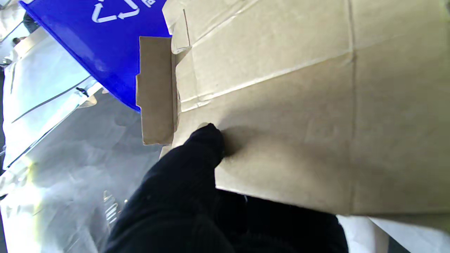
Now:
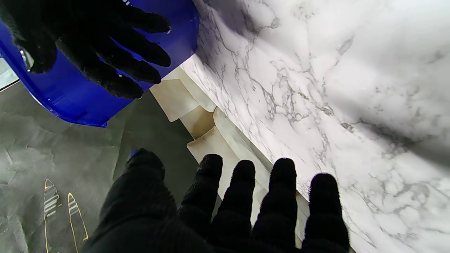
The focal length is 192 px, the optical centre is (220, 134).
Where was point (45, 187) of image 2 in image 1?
[105, 198]
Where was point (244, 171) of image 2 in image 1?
moved
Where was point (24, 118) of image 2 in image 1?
[79, 142]
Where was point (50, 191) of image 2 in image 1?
[109, 201]
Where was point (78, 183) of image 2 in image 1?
[132, 190]
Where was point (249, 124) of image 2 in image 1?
hidden
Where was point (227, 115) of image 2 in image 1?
hidden
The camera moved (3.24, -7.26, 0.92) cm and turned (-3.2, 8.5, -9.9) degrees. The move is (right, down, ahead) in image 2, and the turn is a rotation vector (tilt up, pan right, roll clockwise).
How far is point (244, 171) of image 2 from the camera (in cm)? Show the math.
In image 1: it moved, so can't triangulate
Estimated depth ≈ 14.8 cm
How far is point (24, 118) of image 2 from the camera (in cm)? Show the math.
In image 1: (79, 142)
Lens distortion: too large to triangulate
Estimated depth ≈ 84.4 cm
